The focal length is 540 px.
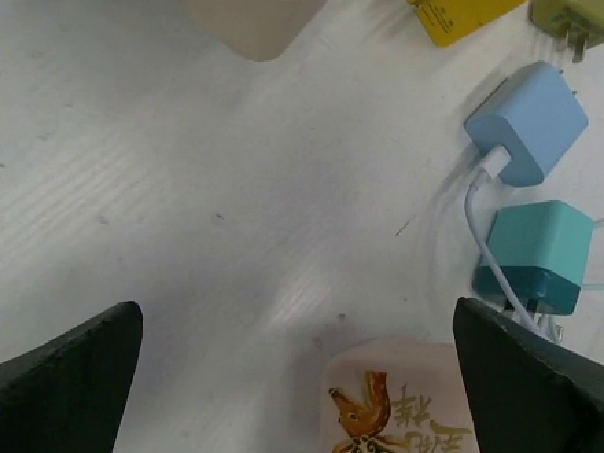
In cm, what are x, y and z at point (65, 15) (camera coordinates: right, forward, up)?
(-8.4, 19.1, 7.5)

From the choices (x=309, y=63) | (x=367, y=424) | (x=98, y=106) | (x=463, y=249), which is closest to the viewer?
(x=367, y=424)

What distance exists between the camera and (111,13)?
19.7 centimetres

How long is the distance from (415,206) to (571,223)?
0.219 feet

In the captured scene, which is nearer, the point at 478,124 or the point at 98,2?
the point at 98,2

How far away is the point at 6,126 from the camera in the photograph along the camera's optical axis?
0.183 m

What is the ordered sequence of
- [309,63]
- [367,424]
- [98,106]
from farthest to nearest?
[309,63], [98,106], [367,424]

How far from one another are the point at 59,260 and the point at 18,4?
0.089 metres

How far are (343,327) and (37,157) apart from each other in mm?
132

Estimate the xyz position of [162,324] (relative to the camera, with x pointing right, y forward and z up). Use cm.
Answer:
(-5.1, 19.9, -3.6)

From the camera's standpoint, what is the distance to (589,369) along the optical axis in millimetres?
91

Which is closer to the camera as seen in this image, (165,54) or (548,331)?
(165,54)

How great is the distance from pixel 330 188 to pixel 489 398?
0.124 meters

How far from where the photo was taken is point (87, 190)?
7.54 inches

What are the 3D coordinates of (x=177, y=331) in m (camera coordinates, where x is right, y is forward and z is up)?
(-0.046, 0.201, -0.039)

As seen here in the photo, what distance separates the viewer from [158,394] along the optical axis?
19.7 centimetres

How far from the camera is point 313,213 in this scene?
0.222 meters

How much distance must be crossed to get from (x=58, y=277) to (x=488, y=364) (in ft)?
0.470

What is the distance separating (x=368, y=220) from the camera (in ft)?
0.758

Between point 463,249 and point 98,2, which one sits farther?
point 463,249

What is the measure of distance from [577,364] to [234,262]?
0.453 feet

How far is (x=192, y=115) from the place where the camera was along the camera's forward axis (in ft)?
0.675

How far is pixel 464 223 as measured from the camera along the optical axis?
249 mm
